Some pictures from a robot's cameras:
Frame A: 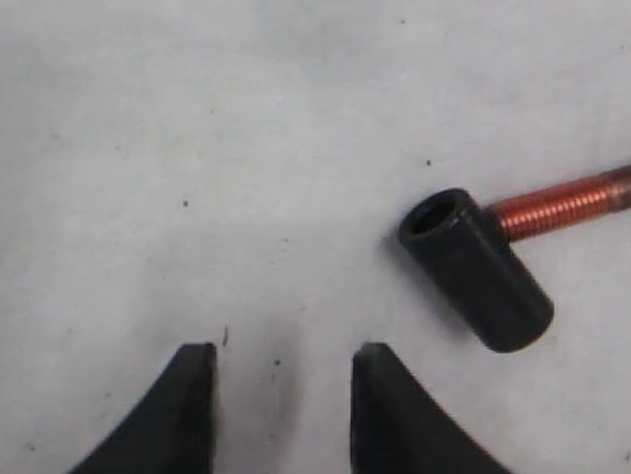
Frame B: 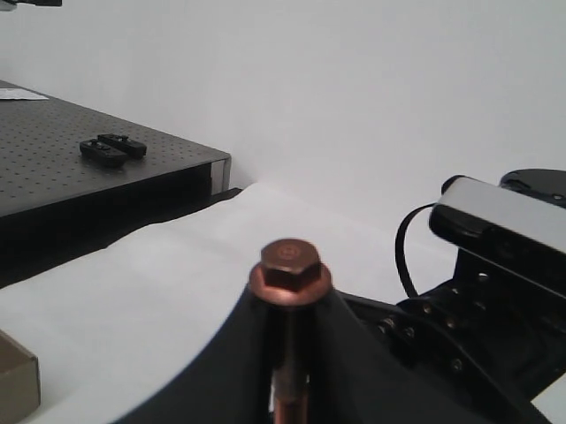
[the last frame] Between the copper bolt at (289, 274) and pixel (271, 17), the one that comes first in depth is the copper bolt at (289, 274).
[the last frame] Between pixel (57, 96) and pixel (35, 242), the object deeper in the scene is pixel (57, 96).
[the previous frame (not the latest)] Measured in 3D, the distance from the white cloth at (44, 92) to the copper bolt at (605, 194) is 11.8 cm.
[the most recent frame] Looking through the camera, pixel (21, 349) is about 34.5 cm away.
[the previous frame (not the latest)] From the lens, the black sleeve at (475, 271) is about 13.5 cm away.
